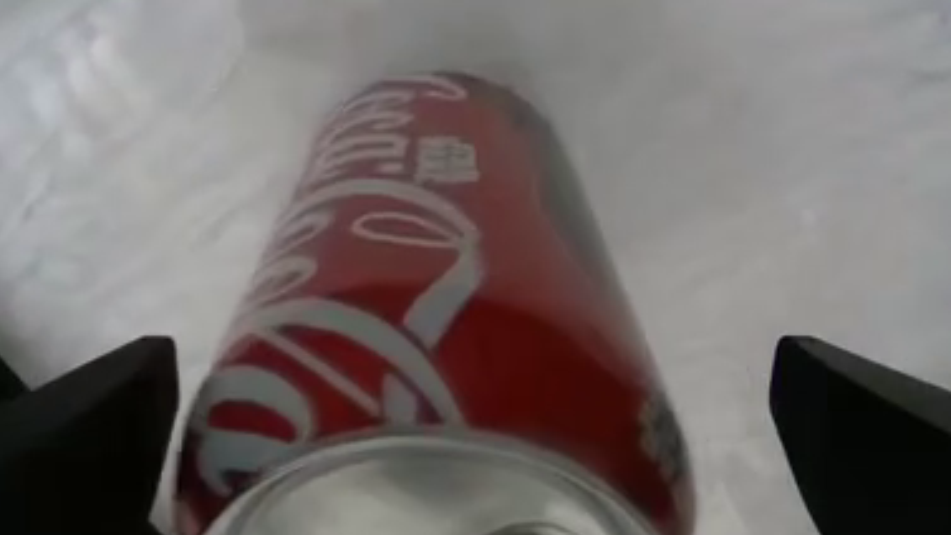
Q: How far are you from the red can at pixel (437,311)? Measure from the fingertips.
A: 2.2 centimeters
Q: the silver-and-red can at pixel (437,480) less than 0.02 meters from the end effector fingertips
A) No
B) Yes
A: A) No
